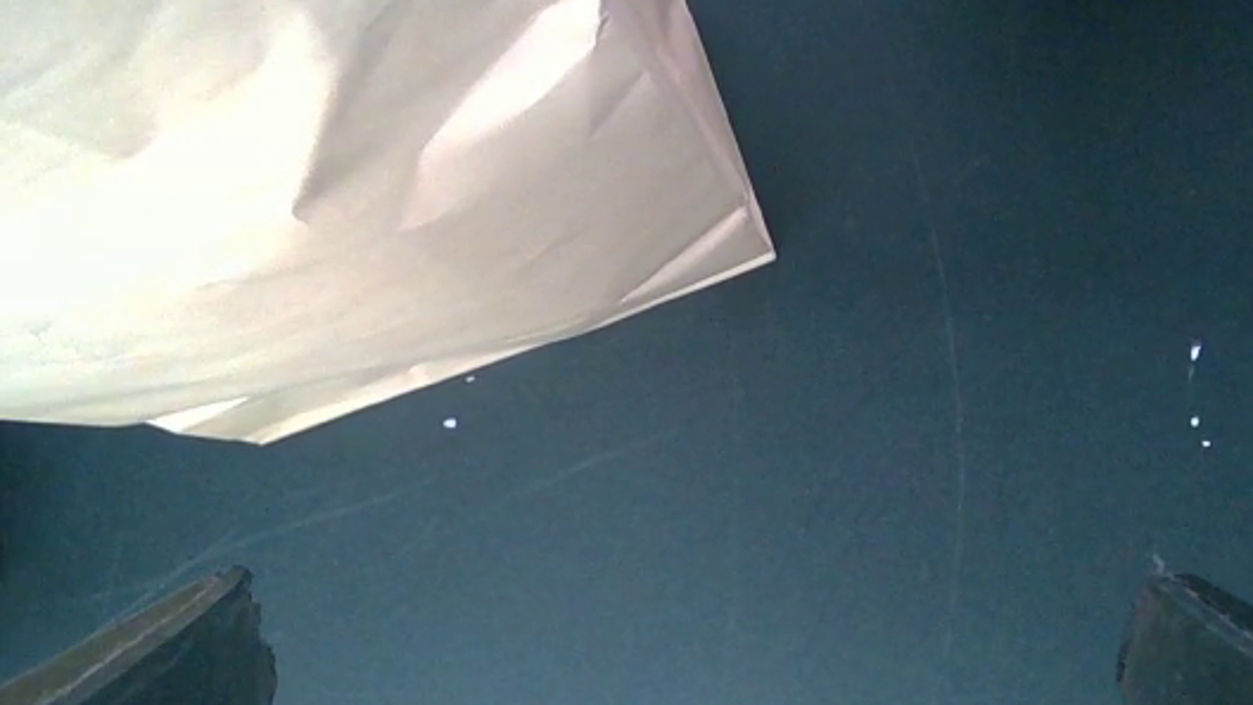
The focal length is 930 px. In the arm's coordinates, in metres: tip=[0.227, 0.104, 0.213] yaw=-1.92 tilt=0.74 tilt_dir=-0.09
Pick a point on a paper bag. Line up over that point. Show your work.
Paper bag: pixel (278, 86)
Going straight down, the gripper lands at: (844, 572)
Gap right in the picture ≈ -0.053 m
Gap up in the picture ≈ 0.064 m
Picture right, in the arm's axes = (cos(yaw), sin(yaw)) = (cos(-1.92), sin(-1.92)) = (-0.342, -0.940)
Picture up, in the arm's axes = (-sin(yaw), cos(yaw)) = (0.940, -0.342)
Move = gap right × picture right + gap up × picture up = -0.053 × (-0.342, -0.940) + 0.064 × (0.940, -0.342) = (0.078, 0.028) m
New position = tip + move = (0.227, 0.104) + (0.078, 0.028) = (0.305, 0.132) m
Length of the move = √(0.078² + 0.028²) = 0.083 m
Lined up before the move (within 0.02 m)? 0.083 ≥ 0.02, so no
